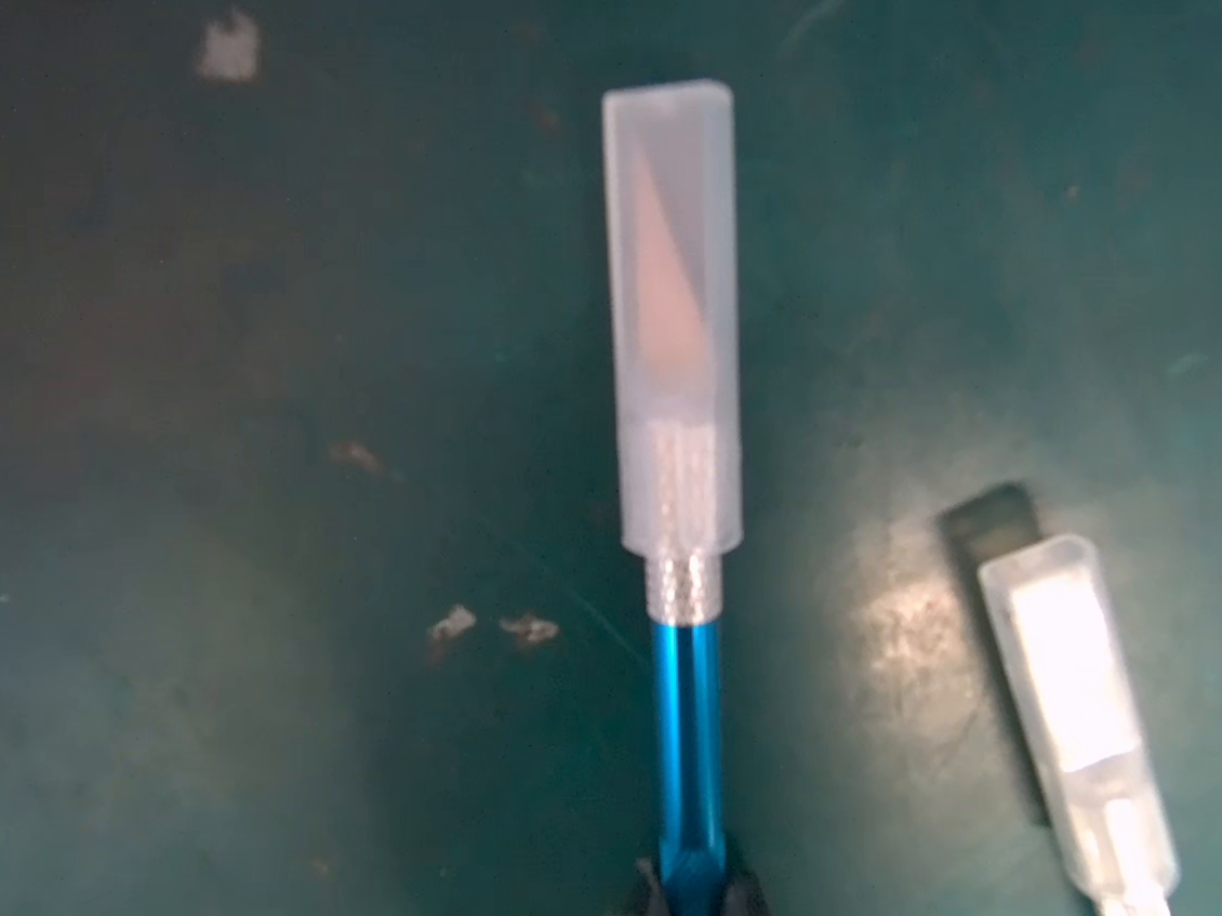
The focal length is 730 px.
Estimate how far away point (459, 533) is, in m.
0.082
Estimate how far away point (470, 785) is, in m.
0.090
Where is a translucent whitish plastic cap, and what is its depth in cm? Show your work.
Pixel: (1044, 583)
Opposite edges: (1030, 756), (1139, 726)
Apparent size = √((1139 − 1030)² + (756 − 726)²) = 113 px
Actual size ≈ 1.3 cm
Depth = focal length × actual size ÷ apparent size = 730 × 1.3 ÷ 113 = 8.4 cm
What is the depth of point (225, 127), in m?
0.071
